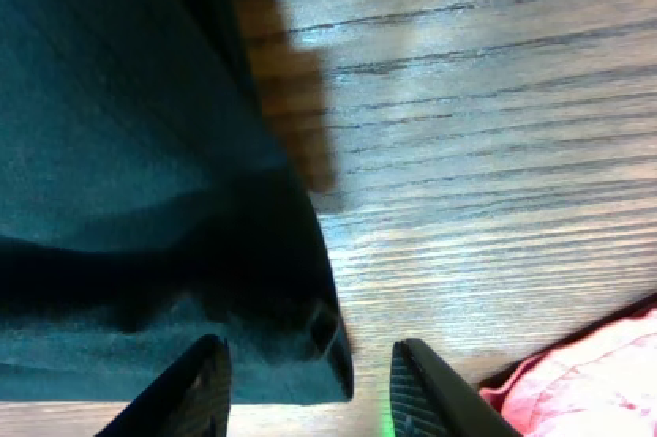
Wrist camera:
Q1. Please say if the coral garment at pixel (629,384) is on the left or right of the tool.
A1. Right, I think.

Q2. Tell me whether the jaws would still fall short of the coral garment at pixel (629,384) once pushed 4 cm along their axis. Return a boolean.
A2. True

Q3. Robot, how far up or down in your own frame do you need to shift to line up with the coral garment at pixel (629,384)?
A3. I'd say 7.0 cm down.

